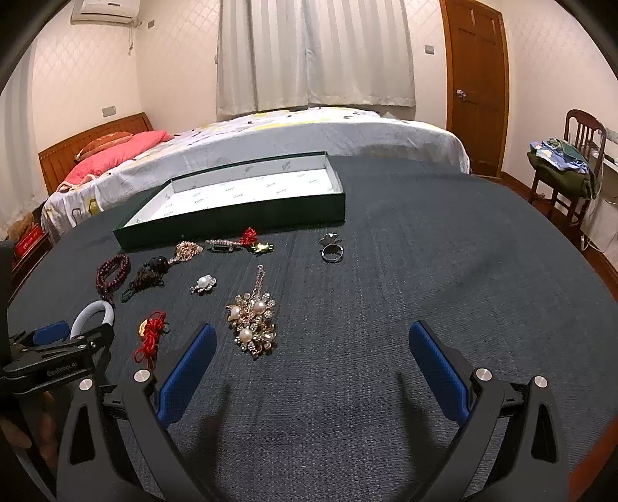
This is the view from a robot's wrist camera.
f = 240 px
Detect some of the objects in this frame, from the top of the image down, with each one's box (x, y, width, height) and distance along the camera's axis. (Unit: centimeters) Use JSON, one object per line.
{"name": "red flower hair clip", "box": [205, 227, 69, 27], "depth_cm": 23.6}
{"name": "pearl flower brooch", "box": [226, 265, 50, 95], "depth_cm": 15.3}
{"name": "pearl flower brooch", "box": [190, 275, 27, 20], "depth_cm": 19.4}
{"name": "red string pendant", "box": [133, 311, 33, 60], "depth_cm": 15.3}

